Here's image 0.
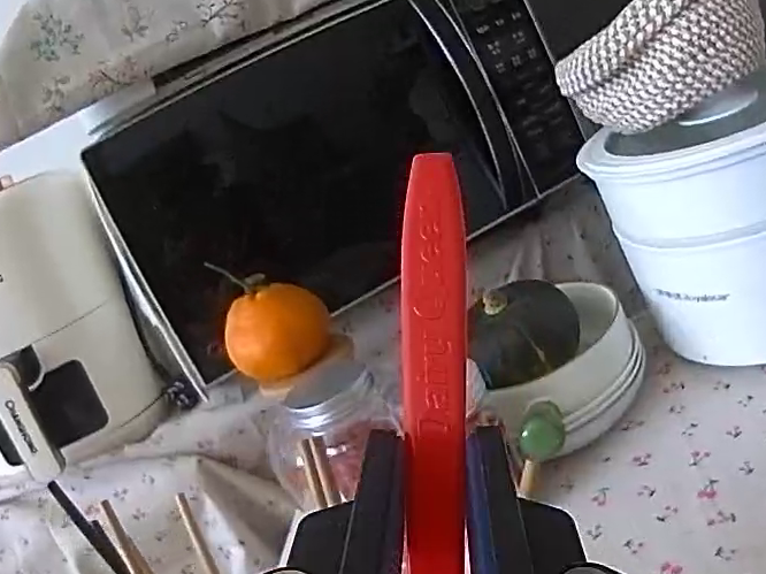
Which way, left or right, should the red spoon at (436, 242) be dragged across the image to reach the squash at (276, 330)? Left
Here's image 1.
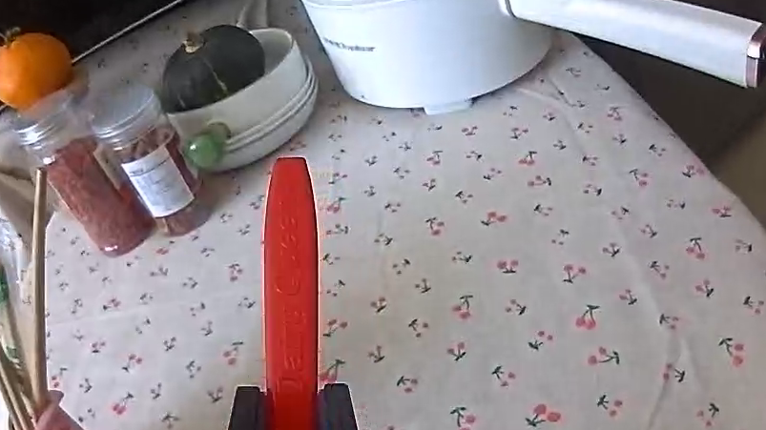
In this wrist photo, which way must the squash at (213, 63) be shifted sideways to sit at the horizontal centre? Right
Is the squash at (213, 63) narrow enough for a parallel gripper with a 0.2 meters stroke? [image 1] Yes
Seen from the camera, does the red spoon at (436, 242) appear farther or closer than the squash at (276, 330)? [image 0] Closer
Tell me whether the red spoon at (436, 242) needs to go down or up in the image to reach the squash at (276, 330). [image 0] Down
